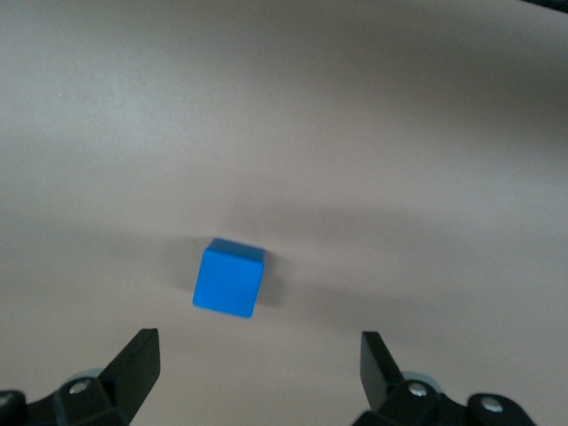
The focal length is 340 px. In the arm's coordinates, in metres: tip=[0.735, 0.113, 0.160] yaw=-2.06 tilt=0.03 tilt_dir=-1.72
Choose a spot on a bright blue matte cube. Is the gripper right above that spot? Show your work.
Bright blue matte cube: at (232, 268)
Going straight down, the gripper lands at: (268, 258)
Error right in the picture ≈ -0.029 m
Error up in the picture ≈ 0.004 m
Picture right, in the arm's axes = (cos(yaw), sin(yaw)) = (cos(-2.06), sin(-2.06)) = (-0.470, -0.883)
Picture up, in the arm's axes = (-sin(yaw), cos(yaw)) = (0.883, -0.470)
Move = error right × picture right + error up × picture up = -0.029 × (-0.470, -0.883) + 0.004 × (0.883, -0.470) = (0.017, 0.024) m
Goal = tip + move = (0.735, 0.113) + (0.017, 0.024) = (0.752, 0.137) m
Length of the move = √(0.017² + 0.024²) = 0.029 m
Lined up (within 0.02 m)? 0.029 ≥ 0.02, so no
